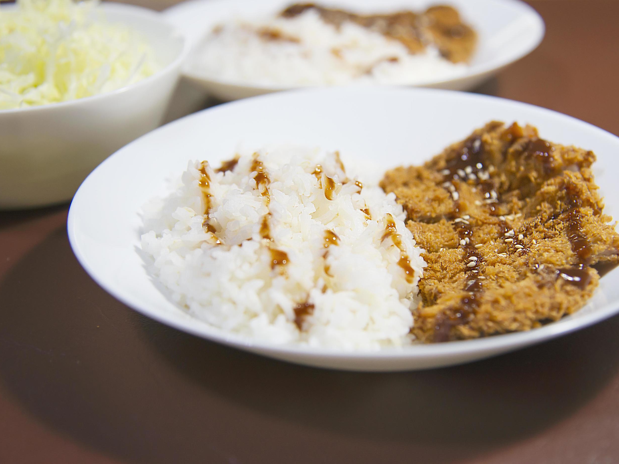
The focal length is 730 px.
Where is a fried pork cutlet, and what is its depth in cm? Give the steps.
Pixel: (504, 233)
Opposite edges: (414, 312), (594, 158)
Span in pixels = √((594 − 414)² + (312 − 158)²) = 237 px
Physical span ≈ 9.5 cm
Depth = focal length × physical span / span in pixels = 730 × 9.5 / 237 = 29.3 cm
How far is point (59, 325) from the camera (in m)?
0.284
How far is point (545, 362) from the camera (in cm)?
25.8
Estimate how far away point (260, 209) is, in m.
0.280
